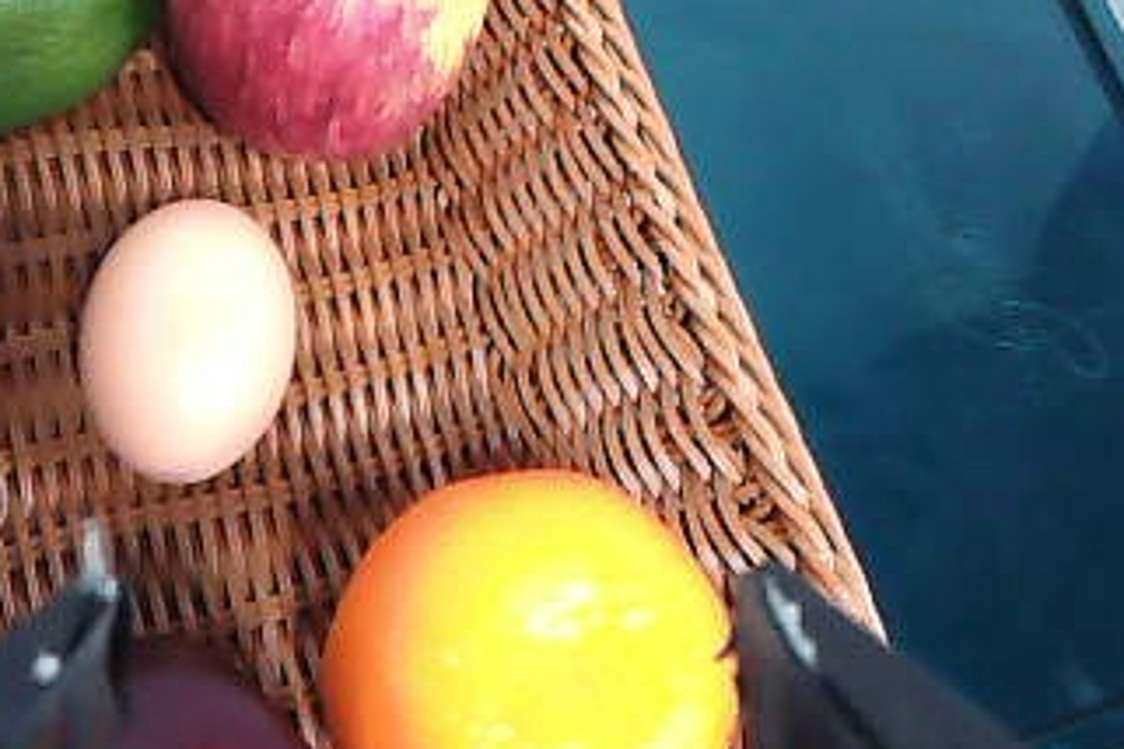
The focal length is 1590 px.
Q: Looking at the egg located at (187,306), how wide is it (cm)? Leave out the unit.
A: 4
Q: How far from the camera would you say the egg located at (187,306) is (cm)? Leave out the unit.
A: 32
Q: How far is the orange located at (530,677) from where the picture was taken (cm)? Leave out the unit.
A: 28
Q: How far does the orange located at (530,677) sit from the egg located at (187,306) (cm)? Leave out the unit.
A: 10
